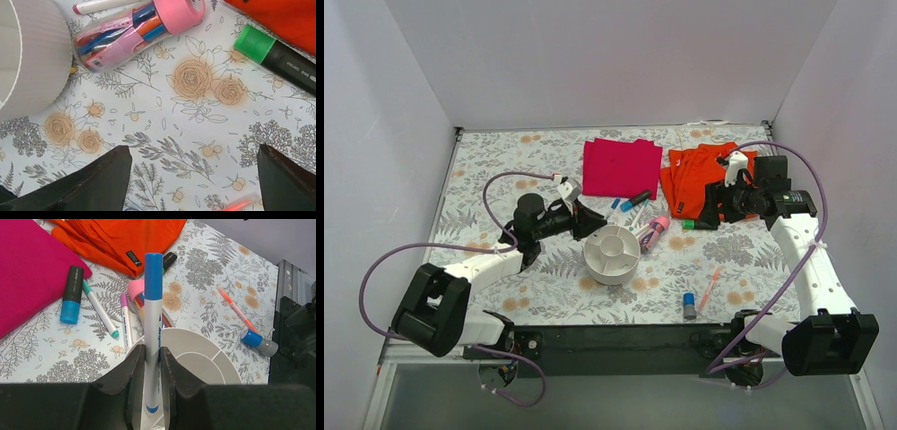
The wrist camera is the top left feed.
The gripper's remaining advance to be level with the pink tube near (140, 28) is 16.6 cm.
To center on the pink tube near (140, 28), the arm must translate left.
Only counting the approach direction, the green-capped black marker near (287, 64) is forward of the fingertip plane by 13.9 cm.
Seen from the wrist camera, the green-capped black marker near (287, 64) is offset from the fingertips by 8.6 cm right.
